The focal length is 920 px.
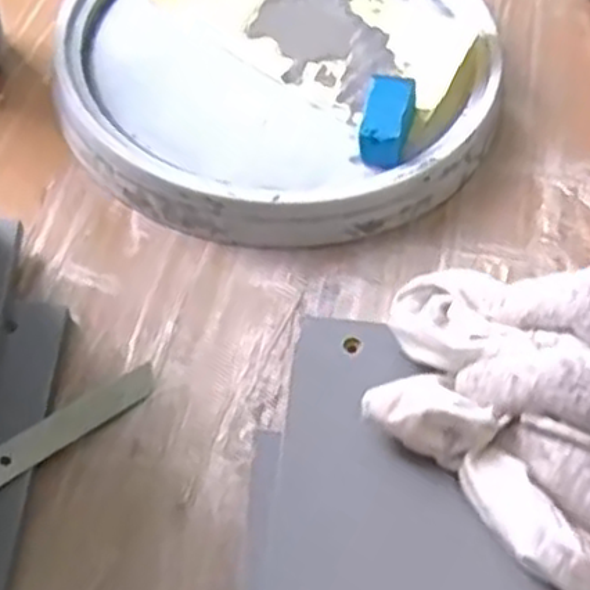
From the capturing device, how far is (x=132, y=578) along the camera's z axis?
44.1cm

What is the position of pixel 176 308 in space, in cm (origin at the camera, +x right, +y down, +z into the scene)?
(-6.8, 0.7, 53.0)

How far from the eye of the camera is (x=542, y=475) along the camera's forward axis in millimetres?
359

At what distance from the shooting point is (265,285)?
54.0 cm

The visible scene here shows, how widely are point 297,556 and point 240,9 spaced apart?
1.361 ft

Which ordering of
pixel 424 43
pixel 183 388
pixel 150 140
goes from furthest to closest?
pixel 424 43, pixel 150 140, pixel 183 388

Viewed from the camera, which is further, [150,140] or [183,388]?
[150,140]

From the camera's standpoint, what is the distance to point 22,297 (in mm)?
529

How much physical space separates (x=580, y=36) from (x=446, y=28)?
11.8 centimetres

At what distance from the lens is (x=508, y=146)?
1.995 feet

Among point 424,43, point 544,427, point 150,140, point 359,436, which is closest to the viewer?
point 544,427

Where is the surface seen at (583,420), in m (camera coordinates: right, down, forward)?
(0.110, 0.048, 0.347)

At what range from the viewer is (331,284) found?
54.3cm

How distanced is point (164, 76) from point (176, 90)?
0.02 m

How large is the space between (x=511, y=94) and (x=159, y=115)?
0.24 m

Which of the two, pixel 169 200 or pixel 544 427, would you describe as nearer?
pixel 544 427

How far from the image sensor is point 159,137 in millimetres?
574

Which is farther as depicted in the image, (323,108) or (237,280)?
(323,108)

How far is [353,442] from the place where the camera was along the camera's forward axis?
0.40 meters

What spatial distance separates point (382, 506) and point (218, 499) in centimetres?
10.6

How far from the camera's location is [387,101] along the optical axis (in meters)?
0.56

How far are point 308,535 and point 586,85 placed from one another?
1.378 ft

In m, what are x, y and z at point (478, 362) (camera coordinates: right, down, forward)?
(0.075, 0.027, 0.374)
